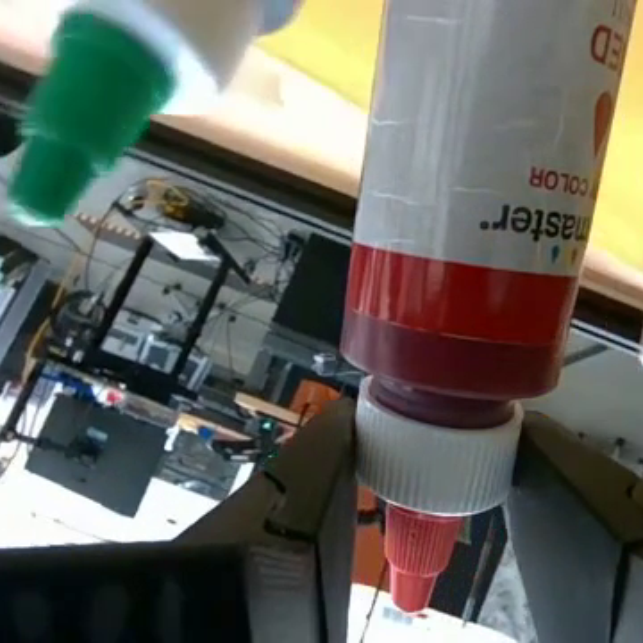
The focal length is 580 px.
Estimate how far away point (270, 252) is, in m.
2.94
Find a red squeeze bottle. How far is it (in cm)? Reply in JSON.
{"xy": [499, 70], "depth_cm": 6.6}
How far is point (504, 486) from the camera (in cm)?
9.1
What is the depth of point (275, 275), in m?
3.19
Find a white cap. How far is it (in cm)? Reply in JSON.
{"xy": [436, 470], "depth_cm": 8.4}
